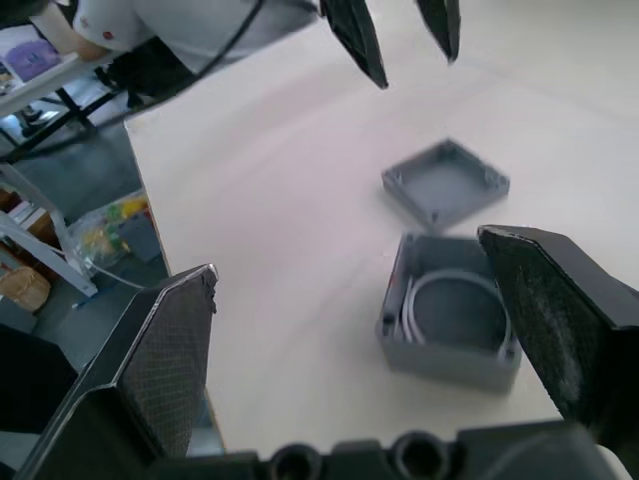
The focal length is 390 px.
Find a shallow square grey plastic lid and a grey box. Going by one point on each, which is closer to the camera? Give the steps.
Shallow square grey plastic lid: pixel (444, 184), depth ≈ 31.9 cm
Grey box: pixel (462, 320), depth ≈ 23.0 cm
Compare the depths: 23.0 < 31.9
Closer to the camera: grey box
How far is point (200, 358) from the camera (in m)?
0.09
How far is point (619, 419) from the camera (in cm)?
6.1
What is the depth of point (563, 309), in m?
0.07
